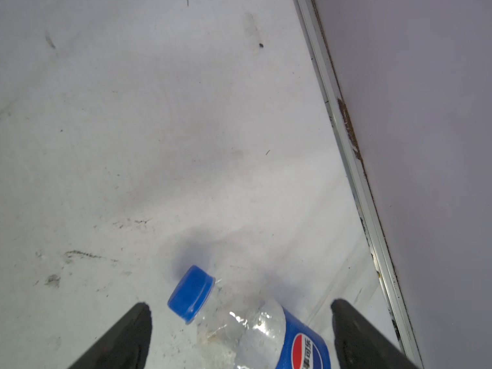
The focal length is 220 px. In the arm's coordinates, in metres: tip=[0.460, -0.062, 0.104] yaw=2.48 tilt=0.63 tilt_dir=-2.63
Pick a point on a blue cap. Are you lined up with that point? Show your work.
Blue cap: pixel (189, 295)
Going straight down, the gripper lands at: (207, 266)
Error right in the picture: about -0.017 m
Error up in the picture: about -0.009 m
Picture right, in the arm's axes = (cos(yaw), sin(yaw)) = (cos(2.48), sin(2.48)) = (-0.789, 0.614)
Picture up, in the arm's axes = (-sin(yaw), cos(yaw)) = (-0.614, -0.789)
Move = error right * picture right + error up * picture up = -0.017 * (-0.789, 0.614) + (-0.009) * (-0.614, -0.789) = (0.019, -0.003) m
Target = tip + move = (0.460, -0.062) + (0.019, -0.003) = (0.479, -0.065) m
Length of the move = sqrt(0.019^2 + (-0.003)^2) = 0.019 m
Lined up (within 0.02 m)? 0.019 < 0.02, so yes
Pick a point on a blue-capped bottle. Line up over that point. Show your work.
Blue-capped bottle: pixel (258, 348)
Going straight down, the gripper lands at: (207, 266)
Error right in the picture: about 0.028 m
Error up in the picture: about -0.043 m
Picture right, in the arm's axes = (cos(yaw), sin(yaw)) = (cos(2.48), sin(2.48)) = (-0.789, 0.614)
Picture up, in the arm's axes = (-sin(yaw), cos(yaw)) = (-0.614, -0.789)
Move = error right * picture right + error up * picture up = 0.028 * (-0.789, 0.614) + (-0.043) * (-0.614, -0.789) = (0.004, 0.051) m
Target = tip + move = (0.460, -0.062) + (0.004, 0.051) = (0.464, -0.011) m
Length of the move = sqrt(0.004^2 + 0.051^2) = 0.051 m
Lined up before the move (within 0.02 m)? 0.051 >= 0.02, so no
